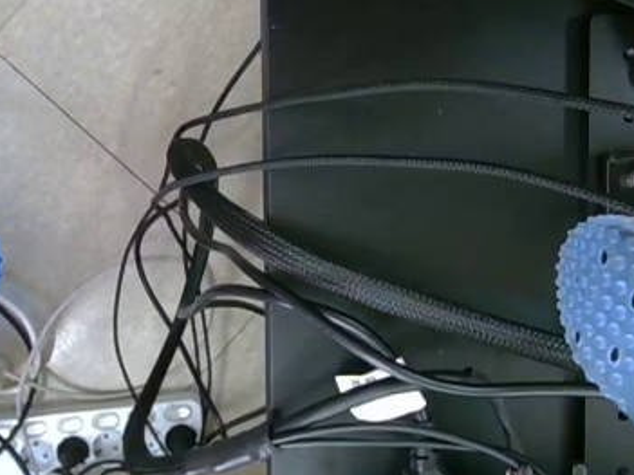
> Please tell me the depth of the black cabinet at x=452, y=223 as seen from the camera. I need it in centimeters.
37.7
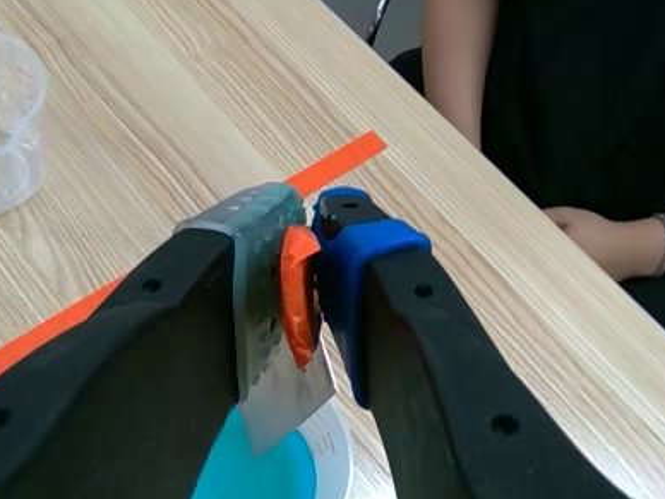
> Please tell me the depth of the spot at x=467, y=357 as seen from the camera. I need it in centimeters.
7.7
